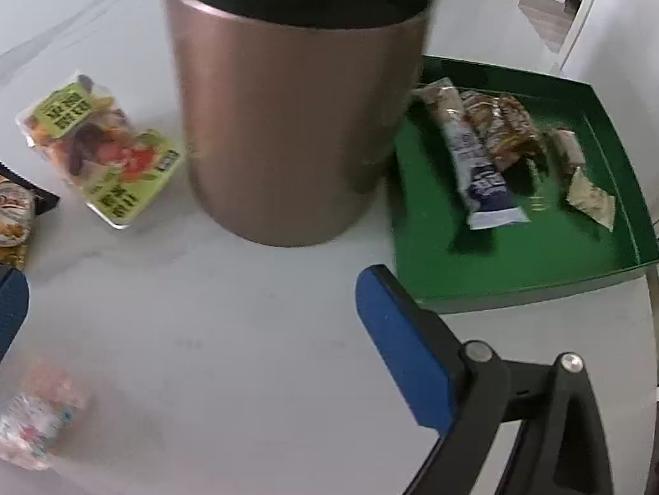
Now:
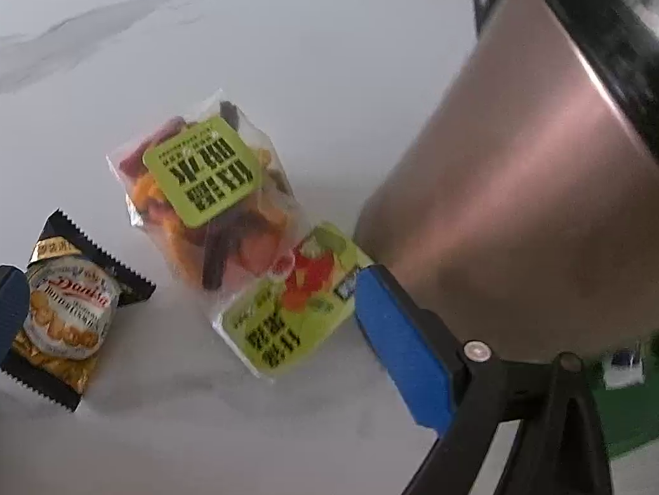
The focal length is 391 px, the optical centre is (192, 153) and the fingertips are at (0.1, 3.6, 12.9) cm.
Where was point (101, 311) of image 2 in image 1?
[23, 211]
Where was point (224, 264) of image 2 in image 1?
[82, 160]
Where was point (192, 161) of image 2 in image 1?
[59, 107]
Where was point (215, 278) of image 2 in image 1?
[77, 169]
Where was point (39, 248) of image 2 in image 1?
out of view
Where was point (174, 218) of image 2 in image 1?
[50, 138]
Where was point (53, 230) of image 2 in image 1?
out of view
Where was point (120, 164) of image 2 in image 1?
[24, 121]
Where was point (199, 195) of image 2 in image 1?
[62, 122]
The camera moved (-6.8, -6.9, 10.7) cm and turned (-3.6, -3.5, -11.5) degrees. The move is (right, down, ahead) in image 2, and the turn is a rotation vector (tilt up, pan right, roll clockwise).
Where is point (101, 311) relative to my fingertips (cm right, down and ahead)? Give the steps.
In image 1: (23, 211)
Lens distortion: too large to triangulate
Depth ≈ 16.1 cm
Right of the camera ≈ -4.1 cm
Down from the camera ≈ 7.1 cm
From the fingertips = (right, down, depth) - fingertips = (-4.1, 7.1, 16.1) - (0.1, 3.6, 12.9) = (-4.2, 3.5, 3.2) cm
If I closed now, would that point be between the fingertips? no
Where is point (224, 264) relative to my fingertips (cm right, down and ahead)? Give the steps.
In image 1: (82, 160)
Lens distortion: small
Without the rotation = (82, 160) rotated by (3.6, 3.5, 11.5) degrees = (110, 116)
Shift in y = 116 - 264 = -148 px
Pixels from centre = 116 - 153 = -37 px
Depth = (focal length * move down - pixels from centre * move ahead) / shift = (391 * (-6.9) - (-37) * 10.7) / (-148) = (-2697.9 - (-395.9)) / (-148) = -2302 / (-148) = 15.6 cm
Right of the camera = (x - centre x) * depth / focal length = (224 - 192) * 15.6 / 391 = 1.3 cm
Down from the camera = (y - centre y) * depth / focal length = (264 - 153) * 15.6 / 391 = 4.4 cm
From the fingertips = (right, down, depth) - fingertips = (1.3, 4.4, 15.6) - (0.1, 3.6, 12.9) = (1.2, 0.8, 2.7) cm
If I closed now, would that point be between the fingertips? no
